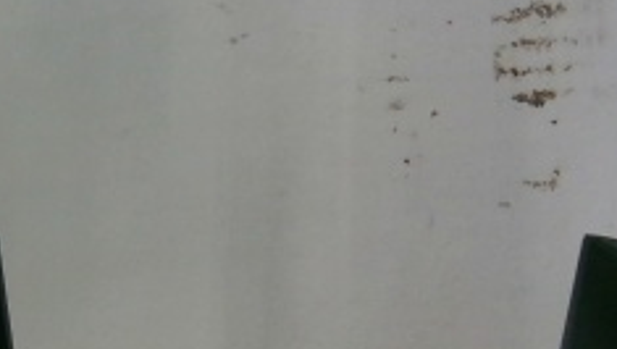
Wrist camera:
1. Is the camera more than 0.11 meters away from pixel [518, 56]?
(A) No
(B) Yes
B
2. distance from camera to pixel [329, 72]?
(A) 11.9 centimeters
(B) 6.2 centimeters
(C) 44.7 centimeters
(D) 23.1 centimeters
D
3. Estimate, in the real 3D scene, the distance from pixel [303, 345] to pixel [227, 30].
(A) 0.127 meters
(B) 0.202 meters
A
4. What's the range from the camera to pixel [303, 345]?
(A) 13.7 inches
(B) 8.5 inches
B
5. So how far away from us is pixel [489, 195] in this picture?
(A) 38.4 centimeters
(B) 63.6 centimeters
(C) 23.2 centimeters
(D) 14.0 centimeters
C
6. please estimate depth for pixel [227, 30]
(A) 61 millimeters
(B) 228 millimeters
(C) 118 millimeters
B
